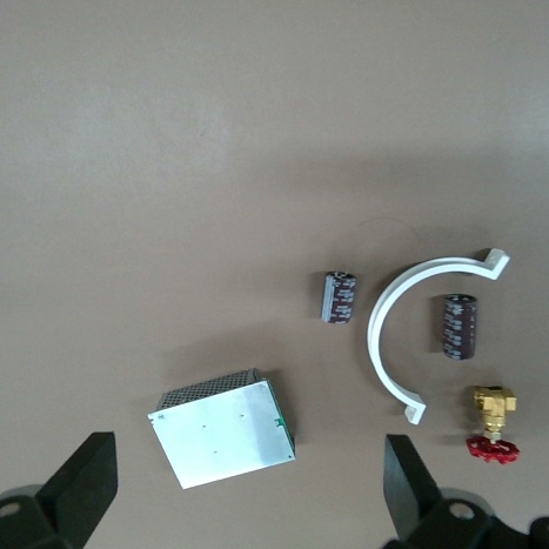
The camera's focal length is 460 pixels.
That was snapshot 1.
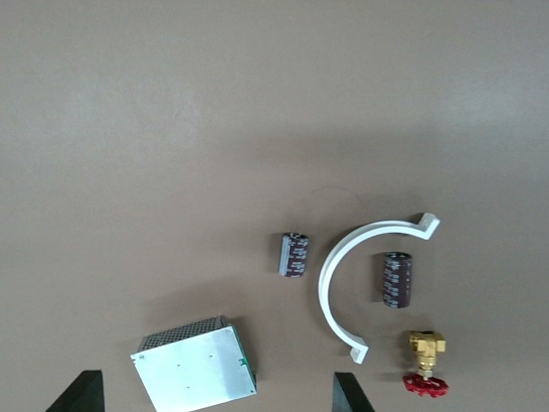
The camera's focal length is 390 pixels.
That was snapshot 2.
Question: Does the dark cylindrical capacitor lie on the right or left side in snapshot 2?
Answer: right

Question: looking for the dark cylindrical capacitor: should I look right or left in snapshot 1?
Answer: right

